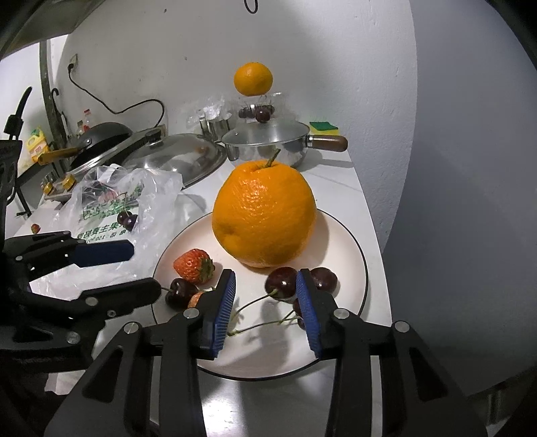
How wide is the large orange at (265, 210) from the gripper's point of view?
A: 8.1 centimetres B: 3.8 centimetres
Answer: A
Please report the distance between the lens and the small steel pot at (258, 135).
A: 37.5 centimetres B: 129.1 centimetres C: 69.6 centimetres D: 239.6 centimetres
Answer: A
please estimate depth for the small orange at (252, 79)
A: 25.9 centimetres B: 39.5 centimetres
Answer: B
